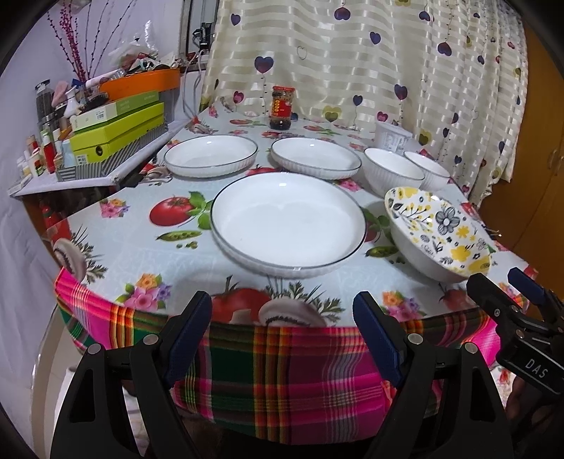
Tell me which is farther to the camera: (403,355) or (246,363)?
(246,363)

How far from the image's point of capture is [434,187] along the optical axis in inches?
13.84

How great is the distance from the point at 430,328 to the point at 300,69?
0.776 meters

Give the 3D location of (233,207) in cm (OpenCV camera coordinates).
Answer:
(-5.7, -3.7, 26.1)

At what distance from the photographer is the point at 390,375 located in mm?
63

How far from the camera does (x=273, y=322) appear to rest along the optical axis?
0.542 feet

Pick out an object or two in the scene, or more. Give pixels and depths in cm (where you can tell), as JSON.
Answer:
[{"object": "big white plate", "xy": [287, 224], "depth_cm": 25.9}, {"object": "sauce jar", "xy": [282, 108], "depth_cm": 54.5}, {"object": "orange tub", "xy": [141, 81], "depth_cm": 43.2}, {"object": "shelf", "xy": [83, 184]}, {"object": "counter", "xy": [148, 254], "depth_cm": 20.9}]

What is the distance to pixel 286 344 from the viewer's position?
16.2 cm

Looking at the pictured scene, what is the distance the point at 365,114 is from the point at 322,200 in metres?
0.633

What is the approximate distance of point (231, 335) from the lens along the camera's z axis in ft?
0.531

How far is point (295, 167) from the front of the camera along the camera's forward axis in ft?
1.102

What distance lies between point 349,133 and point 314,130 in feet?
0.433

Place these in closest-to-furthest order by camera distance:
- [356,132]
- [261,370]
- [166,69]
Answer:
1. [261,370]
2. [166,69]
3. [356,132]

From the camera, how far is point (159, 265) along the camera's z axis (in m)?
0.201

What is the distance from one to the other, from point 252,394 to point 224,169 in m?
0.296

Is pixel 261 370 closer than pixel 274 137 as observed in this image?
Yes

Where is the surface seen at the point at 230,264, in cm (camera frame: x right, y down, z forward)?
(-5.0, 2.8, 21.3)

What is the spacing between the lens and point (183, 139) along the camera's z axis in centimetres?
46.6
